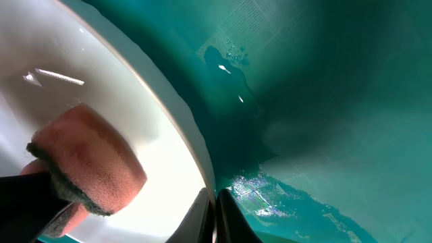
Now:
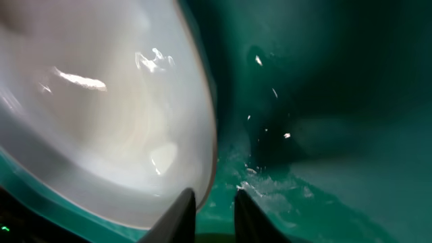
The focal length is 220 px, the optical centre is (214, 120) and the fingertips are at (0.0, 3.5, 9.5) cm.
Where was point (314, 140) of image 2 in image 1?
[277, 138]
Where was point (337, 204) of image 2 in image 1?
[308, 200]
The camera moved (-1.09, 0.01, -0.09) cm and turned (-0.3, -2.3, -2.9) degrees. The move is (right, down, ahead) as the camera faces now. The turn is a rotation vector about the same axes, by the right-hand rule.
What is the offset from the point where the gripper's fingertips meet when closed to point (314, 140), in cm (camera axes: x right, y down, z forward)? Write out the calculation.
In image 1: (277, 138)
Lens distortion: small
With the camera's turn undone = (277, 138) rotated by (0.3, 2.3, 2.9) degrees = (286, 140)
Parallax in x = 286 - 314 = -28 px
Pixels from centre = 286 - 214 = 72 px
Depth = (focal length · move right - pixels from centre · move ahead) / parallax = (220 · (-1.09) - 72 · (-0.09)) / (-28) = (-239.8 - (-6.48)) / (-28) = -233.32 / (-28) = 8.3 cm
Right of the camera = (x - centre x) · depth / focal length = (314 - 214) · 8.3 / 220 = 3.8 cm
Down from the camera = (y - centre y) · depth / focal length = (140 - 120) · 8.3 / 220 = 0.8 cm
From the fingertips = (right, down, depth) - fingertips = (3.8, 0.8, 8.3) - (0.0, 3.5, 9.5) = (3.8, -2.7, -1.2) cm
Between the fingers? no
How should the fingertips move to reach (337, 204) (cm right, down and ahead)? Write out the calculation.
In image 1: (308, 200)
Lens distortion: small
With the camera's turn undone = (308, 200) rotated by (0.3, 2.3, 2.9) degrees = (314, 205)
Parallax in x = 314 - 337 = -23 px
Pixels from centre = 314 - 214 = 100 px
Depth = (focal length · move right - pixels from centre · move ahead) / parallax = (220 · (-1.09) - 100 · (-0.09)) / (-23) = (-239.8 - (-9)) / (-23) = -230.8 / (-23) = 10.0 cm
Right of the camera = (x - centre x) · depth / focal length = (337 - 214) · 10.0 / 220 = 5.6 cm
Down from the camera = (y - centre y) · depth / focal length = (204 - 120) · 10.0 / 220 = 3.8 cm
From the fingertips = (right, down, depth) - fingertips = (5.6, 3.8, 10.0) - (0.0, 3.5, 9.5) = (5.6, 0.3, 0.5) cm
Between the fingers? no
